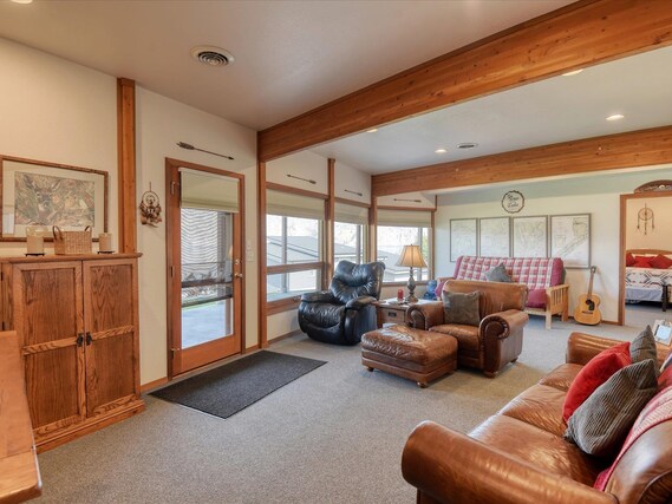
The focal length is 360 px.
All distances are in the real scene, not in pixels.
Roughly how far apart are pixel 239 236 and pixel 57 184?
1.77m

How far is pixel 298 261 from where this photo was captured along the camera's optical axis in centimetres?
548

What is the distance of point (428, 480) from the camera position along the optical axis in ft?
3.98

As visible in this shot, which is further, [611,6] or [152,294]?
[152,294]

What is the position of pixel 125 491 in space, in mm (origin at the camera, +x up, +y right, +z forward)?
(-1270, -1112, 1908)

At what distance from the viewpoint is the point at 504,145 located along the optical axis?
5050mm

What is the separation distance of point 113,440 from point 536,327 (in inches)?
218

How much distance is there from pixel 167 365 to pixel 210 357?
0.50 m

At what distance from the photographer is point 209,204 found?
378cm

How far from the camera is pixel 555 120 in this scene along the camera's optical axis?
4.05m

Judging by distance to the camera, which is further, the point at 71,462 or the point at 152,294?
the point at 152,294

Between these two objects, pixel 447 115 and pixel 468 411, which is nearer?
pixel 468 411

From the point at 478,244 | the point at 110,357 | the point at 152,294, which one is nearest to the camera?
the point at 110,357

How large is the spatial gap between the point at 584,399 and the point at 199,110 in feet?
12.8

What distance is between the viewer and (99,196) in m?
2.90

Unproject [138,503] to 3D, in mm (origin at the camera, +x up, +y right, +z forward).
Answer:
(-1272, -997, 1822)

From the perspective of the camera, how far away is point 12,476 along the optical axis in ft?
2.47

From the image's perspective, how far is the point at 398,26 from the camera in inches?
88.1

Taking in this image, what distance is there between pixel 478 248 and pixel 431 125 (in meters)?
3.70

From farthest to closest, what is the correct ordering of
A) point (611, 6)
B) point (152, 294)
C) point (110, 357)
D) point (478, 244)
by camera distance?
point (478, 244)
point (152, 294)
point (110, 357)
point (611, 6)

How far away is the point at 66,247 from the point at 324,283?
3.77 meters

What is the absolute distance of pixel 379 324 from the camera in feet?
15.6

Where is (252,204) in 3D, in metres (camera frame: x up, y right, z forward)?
(0.57, -1.01, 4.33)
